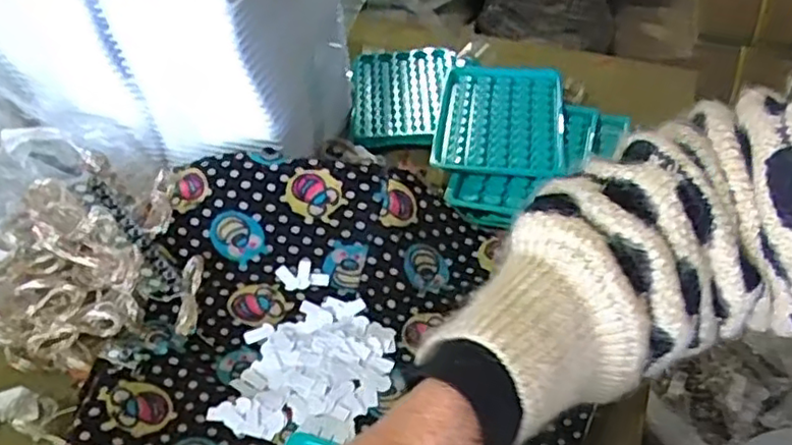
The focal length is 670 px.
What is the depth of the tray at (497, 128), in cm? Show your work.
Edges: (436, 121), (564, 121)
Physical size ~ 9.9 cm
Size in pixels = 564 - 436 = 128 px
Distance = focal length * physical size / size in pixels = 670 * 9.9 / 128 = 51.8 cm
